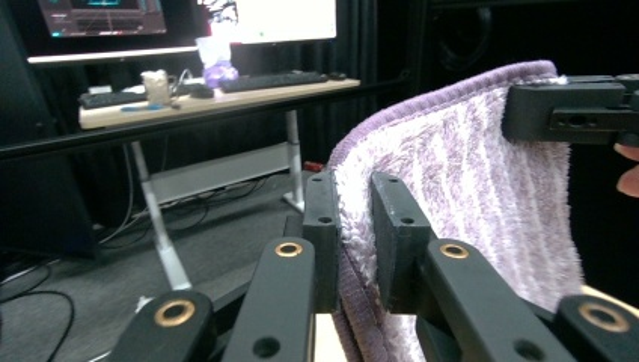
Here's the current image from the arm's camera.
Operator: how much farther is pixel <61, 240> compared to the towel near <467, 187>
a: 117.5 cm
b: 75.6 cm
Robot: a
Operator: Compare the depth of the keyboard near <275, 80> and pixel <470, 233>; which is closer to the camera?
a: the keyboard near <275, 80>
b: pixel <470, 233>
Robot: b
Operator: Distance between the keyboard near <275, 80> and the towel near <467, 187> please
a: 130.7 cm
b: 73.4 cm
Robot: a
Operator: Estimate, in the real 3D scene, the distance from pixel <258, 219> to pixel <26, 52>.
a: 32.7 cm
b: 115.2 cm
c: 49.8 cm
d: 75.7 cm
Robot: b
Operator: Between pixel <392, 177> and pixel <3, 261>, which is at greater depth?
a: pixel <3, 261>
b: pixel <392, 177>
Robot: a
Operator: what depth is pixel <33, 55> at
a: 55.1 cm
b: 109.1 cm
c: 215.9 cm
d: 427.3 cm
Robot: b
